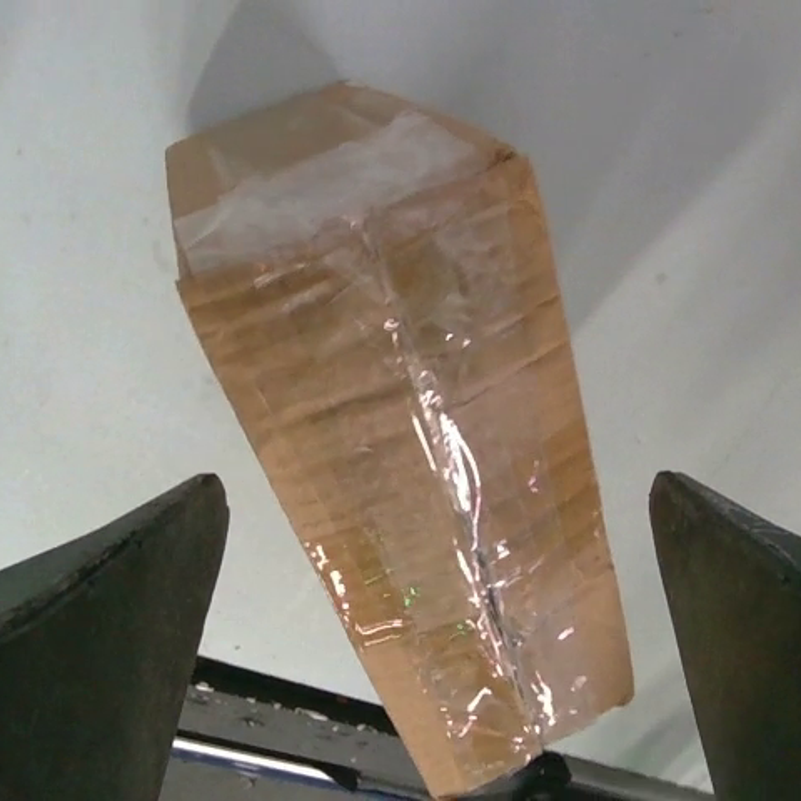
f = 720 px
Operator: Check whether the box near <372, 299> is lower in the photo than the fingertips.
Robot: No.
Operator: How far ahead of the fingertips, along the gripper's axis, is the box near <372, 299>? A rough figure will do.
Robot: Estimated 3 centimeters.
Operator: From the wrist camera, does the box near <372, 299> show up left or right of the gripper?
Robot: Left for the box near <372, 299>.
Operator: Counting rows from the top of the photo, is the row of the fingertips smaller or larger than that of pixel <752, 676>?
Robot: The row number is smaller for the fingertips.
